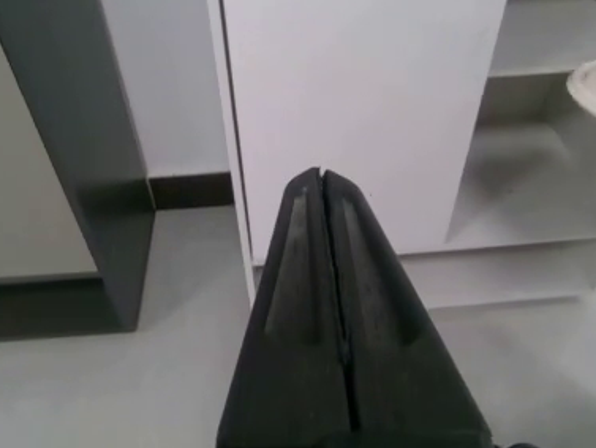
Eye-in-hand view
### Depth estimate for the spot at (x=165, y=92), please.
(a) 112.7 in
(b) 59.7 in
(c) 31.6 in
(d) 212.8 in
c

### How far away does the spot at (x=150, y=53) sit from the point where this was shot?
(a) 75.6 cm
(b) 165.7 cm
a

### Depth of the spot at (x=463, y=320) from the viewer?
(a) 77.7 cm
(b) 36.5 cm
a

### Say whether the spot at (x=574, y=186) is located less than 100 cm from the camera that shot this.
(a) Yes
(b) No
a

